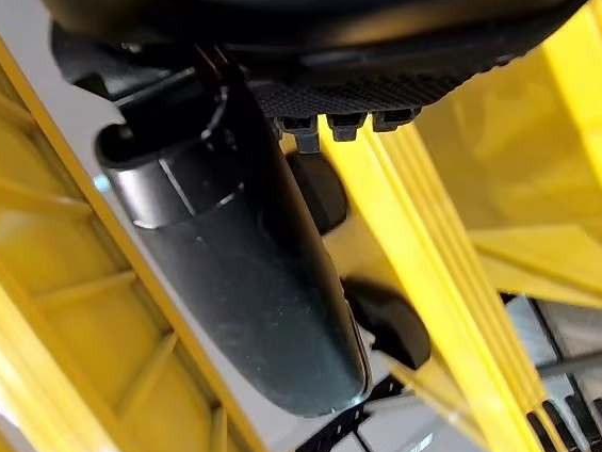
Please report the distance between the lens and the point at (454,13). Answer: 1.9in
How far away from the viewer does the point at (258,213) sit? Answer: 2.2in
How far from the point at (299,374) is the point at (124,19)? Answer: 2.9in
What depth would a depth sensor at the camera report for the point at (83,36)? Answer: 1.9in
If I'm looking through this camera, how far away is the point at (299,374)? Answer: 3.0in
